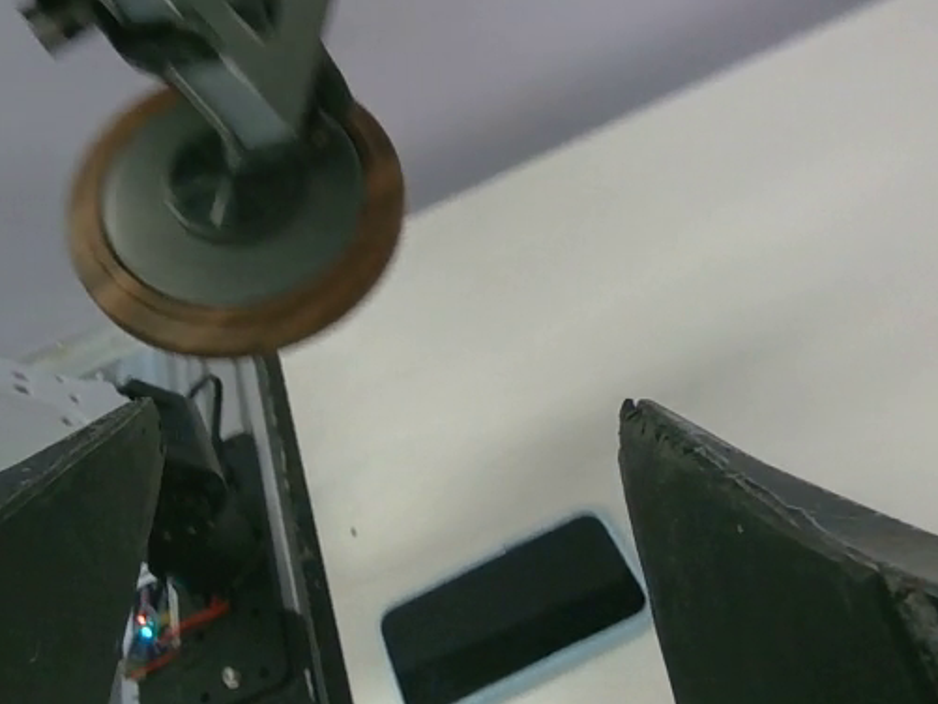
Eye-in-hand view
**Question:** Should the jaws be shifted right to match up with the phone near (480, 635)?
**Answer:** yes

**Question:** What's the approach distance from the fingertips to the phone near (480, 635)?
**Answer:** about 0.069 m

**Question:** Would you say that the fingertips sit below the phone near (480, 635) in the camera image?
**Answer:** no

